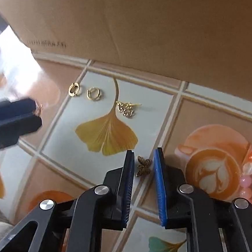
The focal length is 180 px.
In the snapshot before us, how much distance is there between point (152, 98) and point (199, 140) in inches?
1.77

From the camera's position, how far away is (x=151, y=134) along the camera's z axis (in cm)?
11.8

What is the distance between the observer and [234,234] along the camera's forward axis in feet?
0.167

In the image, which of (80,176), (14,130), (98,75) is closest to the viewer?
(14,130)

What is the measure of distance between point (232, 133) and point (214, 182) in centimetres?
3.6

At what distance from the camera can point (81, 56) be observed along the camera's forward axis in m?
0.150

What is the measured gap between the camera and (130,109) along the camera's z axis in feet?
0.415

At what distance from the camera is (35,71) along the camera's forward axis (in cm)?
16.0

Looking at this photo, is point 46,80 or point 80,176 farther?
point 46,80

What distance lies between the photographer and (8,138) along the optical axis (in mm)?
92

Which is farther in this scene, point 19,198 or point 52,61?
point 52,61

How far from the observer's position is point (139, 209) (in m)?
0.103

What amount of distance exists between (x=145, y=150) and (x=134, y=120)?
0.023 m

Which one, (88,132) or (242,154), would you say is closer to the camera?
(242,154)

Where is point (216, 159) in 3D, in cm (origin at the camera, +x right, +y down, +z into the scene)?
(5.9, 2.3, 10.4)

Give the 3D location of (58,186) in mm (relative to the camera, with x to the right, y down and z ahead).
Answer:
(-49, 44, 116)

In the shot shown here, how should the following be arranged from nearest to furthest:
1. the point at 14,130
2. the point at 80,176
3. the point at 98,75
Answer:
1. the point at 14,130
2. the point at 80,176
3. the point at 98,75

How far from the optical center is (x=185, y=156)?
0.109 meters

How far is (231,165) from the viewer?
10.0 centimetres

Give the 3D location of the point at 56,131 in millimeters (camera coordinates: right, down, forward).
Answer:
(-54, 5, 131)

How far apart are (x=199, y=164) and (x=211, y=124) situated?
0.095ft

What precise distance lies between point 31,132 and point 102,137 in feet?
0.163
